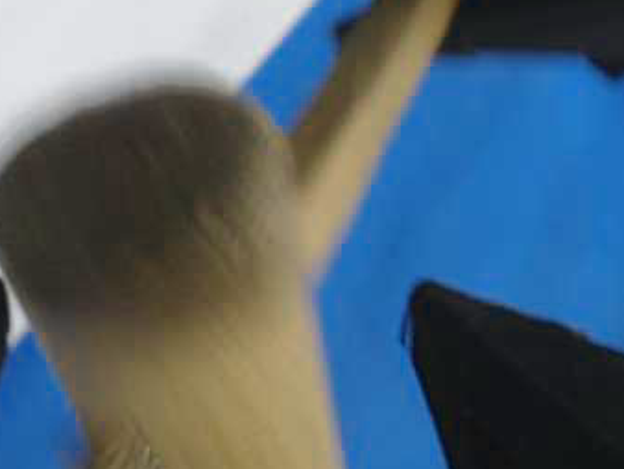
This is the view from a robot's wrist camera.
1. Estimate depth: pixel (x=425, y=252). [centimetres] Leave out the unit.
50.6
2. Report the depth value at pixel (x=19, y=21). [centimetres] Leave out the unit.
35.0
3. nearer the camera? pixel (x=4, y=384) or pixel (x=488, y=270)
pixel (x=4, y=384)
4. From the camera, how far is pixel (x=338, y=348) in centimetres? Leave out the unit.
45.1
5. Where along the depth axis is pixel (x=344, y=300), counting from the camera in centimetres? Leave out the unit.
45.7
6. What distance separates pixel (x=348, y=408) from the camera in centimetres? Leave out the unit.
45.0
7. How far apart, point to point, are pixel (x=19, y=21) and pixel (x=4, y=384) in centimetres? Leave out the unit.
11.0
8. Give me the direct distance from pixel (x=338, y=348) to pixel (x=348, y=408). [centimetres] Leave out the unit.
2.3
